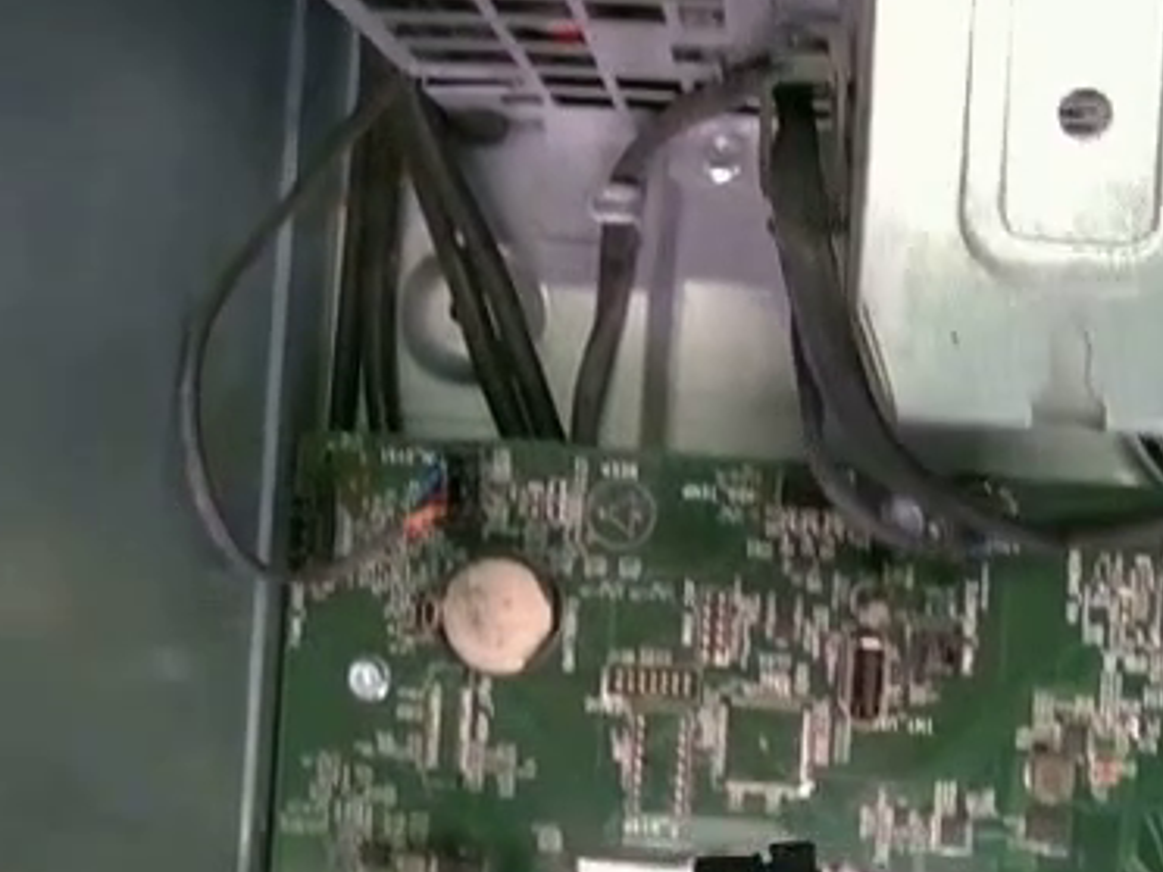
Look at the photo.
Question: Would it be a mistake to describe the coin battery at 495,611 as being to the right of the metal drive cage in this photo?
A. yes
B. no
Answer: A.

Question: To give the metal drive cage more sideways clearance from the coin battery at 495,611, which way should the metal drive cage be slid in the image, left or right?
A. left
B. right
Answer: B.

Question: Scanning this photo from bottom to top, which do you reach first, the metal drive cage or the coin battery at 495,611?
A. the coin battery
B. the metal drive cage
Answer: A.

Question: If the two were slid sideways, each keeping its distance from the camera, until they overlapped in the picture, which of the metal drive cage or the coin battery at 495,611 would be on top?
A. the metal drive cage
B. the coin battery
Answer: A.

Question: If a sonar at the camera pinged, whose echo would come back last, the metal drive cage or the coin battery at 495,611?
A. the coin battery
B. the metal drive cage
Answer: A.

